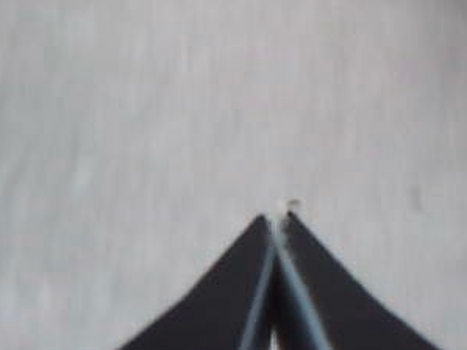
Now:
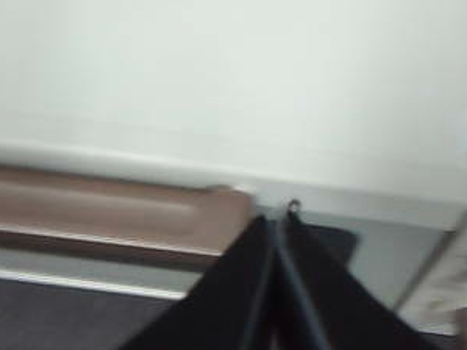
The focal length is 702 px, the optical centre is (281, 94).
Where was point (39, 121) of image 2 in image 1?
out of view
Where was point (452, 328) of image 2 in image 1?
out of view
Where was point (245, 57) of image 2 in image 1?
out of view
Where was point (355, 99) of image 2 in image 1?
out of view
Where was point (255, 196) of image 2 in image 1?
out of view
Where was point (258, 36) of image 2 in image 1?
out of view
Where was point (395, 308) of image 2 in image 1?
out of view
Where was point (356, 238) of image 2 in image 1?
out of view
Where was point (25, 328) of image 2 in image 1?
out of view
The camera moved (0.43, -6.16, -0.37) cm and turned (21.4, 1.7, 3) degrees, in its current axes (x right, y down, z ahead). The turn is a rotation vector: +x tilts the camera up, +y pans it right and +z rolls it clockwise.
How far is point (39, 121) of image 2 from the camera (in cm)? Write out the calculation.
Match in image 1: out of view, so can't triangulate
Estimated depth ≈ 25.4 cm
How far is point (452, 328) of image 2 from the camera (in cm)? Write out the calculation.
Match in image 1: out of view, so can't triangulate
Estimated depth ≈ 38.5 cm
